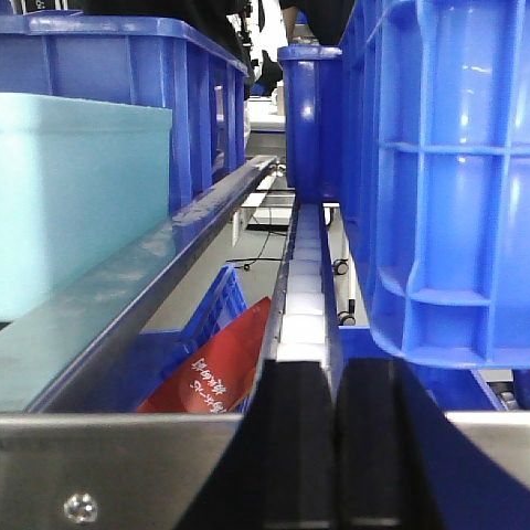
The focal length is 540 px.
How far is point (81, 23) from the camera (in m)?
0.451
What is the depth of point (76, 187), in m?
0.301
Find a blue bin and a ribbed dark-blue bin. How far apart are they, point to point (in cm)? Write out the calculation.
Blue bin: at (146, 61), depth ≈ 45.8 cm
Ribbed dark-blue bin: at (313, 66), depth ≈ 59.1 cm
Offset in the image plane ≈ 14.1 cm
Depth offset = 59.1 − 45.8 = 13.3 cm
Straight-line distance = √(offset in the image plane² + depth offset²) = √(14.1² + 13.3²) = 19.4 cm
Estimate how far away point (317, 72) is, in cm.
59.4
